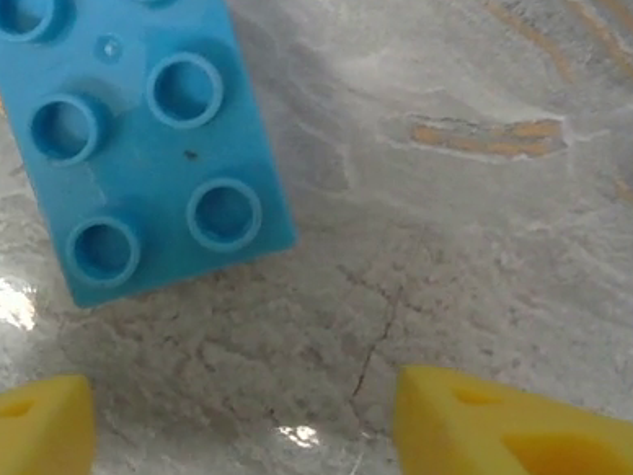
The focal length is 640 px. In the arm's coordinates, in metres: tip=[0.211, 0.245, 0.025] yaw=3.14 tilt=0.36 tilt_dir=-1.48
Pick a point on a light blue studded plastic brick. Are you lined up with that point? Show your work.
Light blue studded plastic brick: at (111, 36)
Going straight down, the gripper lands at: (244, 365)
Gap right in the image ≈ -0.016 m
Gap up in the image ≈ 0.053 m
Image right, in the arm's axes = (cos(yaw), sin(yaw)) = (cos(3.14), sin(3.14)) = (-1.000, 0.002)
Image up, in the arm's axes = (-sin(yaw), cos(yaw)) = (-0.002, -1.000)
Move = gap right * image right + gap up * image up = -0.016 * (-1.000, 0.002) + 0.053 * (-0.002, -1.000) = (0.016, -0.053) m
New position = tip + move = (0.211, 0.245) + (0.016, -0.053) = (0.227, 0.192) m
Distance to move = sqrt(0.016^2 + (-0.053)^2) = 0.055 m
Lined up (within 0.02 m)? 0.055 >= 0.02, so no
